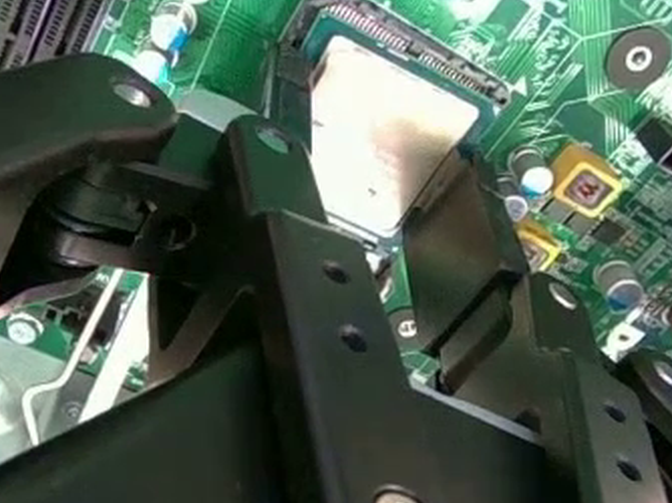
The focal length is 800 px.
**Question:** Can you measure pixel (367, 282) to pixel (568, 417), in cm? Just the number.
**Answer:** 3.0

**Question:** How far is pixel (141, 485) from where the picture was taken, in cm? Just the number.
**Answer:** 6.6

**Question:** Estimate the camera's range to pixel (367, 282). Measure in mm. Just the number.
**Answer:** 95

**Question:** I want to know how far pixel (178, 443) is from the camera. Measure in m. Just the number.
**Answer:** 0.071

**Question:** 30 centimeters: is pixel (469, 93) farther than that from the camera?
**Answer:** no

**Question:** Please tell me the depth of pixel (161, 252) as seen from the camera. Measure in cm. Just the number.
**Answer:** 11.4

